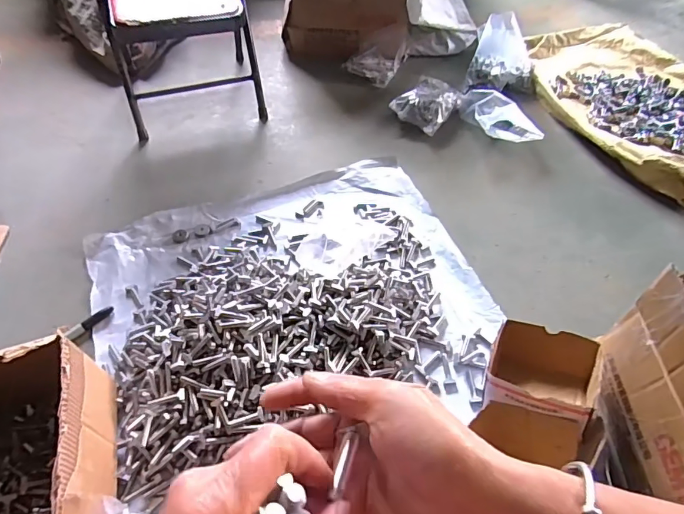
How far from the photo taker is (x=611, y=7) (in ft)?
5.353

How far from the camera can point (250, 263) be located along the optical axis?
33.37 inches

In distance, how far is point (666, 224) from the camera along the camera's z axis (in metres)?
0.968

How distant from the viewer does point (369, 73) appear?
1.308 metres

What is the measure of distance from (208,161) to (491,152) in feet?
2.323

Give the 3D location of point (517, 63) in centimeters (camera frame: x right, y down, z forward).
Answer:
(48.2, -53.1, 124.0)

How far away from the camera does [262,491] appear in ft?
0.574

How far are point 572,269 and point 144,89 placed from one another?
120.9 centimetres

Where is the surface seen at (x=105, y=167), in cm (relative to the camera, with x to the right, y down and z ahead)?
(-55.7, -21.1, 105.9)

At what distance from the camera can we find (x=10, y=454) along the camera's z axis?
23.87 inches

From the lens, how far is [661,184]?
101.8cm

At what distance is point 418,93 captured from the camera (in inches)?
45.50

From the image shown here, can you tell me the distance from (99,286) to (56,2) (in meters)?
1.179

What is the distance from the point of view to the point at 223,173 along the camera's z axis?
105.7 cm

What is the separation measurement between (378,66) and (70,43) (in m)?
0.979

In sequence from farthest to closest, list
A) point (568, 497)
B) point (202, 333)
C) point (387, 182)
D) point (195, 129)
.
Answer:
point (195, 129), point (387, 182), point (202, 333), point (568, 497)

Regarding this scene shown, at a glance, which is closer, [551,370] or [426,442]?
[426,442]

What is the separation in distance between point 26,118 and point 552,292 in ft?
4.373

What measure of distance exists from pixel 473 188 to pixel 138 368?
0.778 metres

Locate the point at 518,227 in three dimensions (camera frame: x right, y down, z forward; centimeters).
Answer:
(37.9, -6.3, 96.7)

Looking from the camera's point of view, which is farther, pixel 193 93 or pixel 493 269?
pixel 193 93

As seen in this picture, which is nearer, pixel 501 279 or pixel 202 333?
pixel 202 333

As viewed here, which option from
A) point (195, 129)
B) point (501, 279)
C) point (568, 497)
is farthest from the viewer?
point (195, 129)
